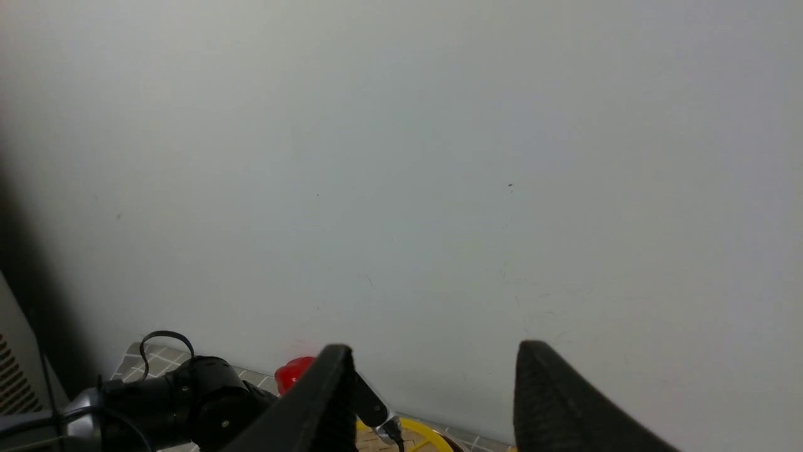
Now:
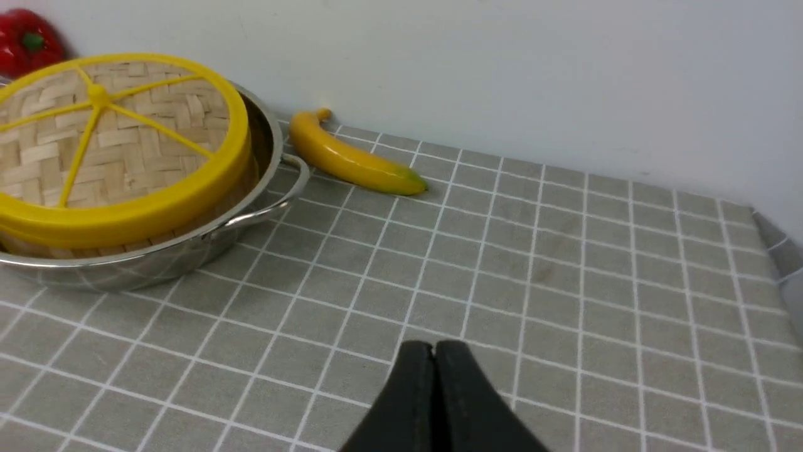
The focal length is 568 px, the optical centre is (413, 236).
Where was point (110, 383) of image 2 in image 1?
out of view
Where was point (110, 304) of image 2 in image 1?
out of view
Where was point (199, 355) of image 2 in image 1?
out of view
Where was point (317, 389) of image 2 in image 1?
out of view
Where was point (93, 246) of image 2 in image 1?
out of view
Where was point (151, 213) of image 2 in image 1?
out of view
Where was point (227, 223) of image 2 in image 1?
out of view
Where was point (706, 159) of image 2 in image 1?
out of view
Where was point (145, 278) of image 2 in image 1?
out of view
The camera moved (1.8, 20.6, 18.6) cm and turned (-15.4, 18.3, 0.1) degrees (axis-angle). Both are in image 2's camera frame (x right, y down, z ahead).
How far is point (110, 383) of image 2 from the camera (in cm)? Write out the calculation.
In image 1: out of view, so can't triangulate
Depth ≈ 41.8 cm
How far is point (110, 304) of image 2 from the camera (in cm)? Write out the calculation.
In image 1: out of view, so can't triangulate
Depth ≈ 46.8 cm
